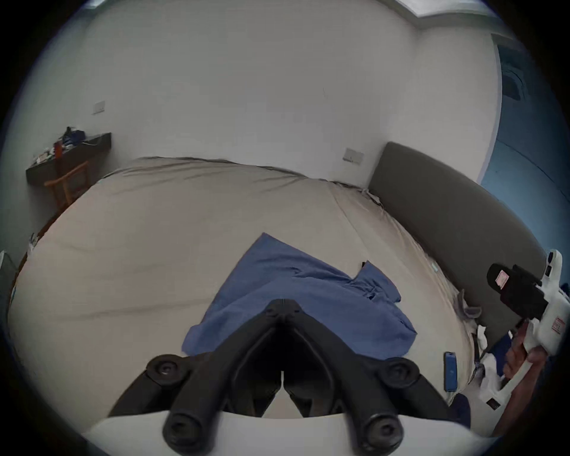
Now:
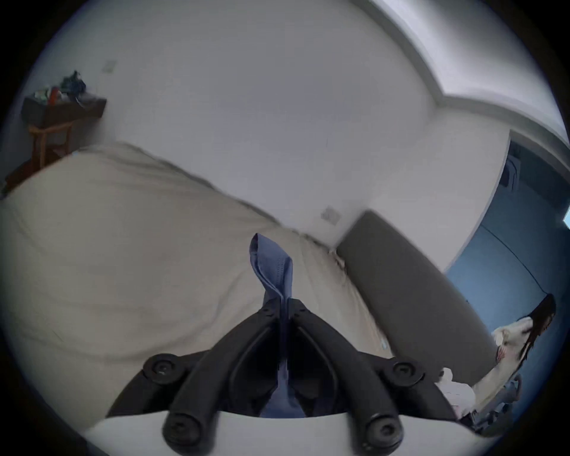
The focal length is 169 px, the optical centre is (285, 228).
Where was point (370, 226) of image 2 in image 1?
[395, 157]
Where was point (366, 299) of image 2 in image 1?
[409, 228]
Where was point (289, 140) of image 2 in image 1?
[286, 98]
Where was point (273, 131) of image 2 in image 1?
[268, 95]
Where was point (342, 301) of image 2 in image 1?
[384, 232]
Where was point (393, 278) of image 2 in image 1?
[429, 199]
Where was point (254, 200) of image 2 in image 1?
[275, 162]
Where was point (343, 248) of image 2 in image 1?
[374, 184]
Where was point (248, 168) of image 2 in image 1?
[258, 134]
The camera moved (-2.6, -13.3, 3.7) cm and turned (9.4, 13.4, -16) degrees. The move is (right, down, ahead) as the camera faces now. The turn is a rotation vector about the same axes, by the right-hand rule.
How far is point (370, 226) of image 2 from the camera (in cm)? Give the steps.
Same point in image 1: (395, 157)
Lens distortion: too large to triangulate
Estimated depth ~ 125.8 cm
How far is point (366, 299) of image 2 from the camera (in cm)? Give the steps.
Same point in image 1: (409, 228)
Lens distortion: too large to triangulate
Estimated depth ~ 100.6 cm
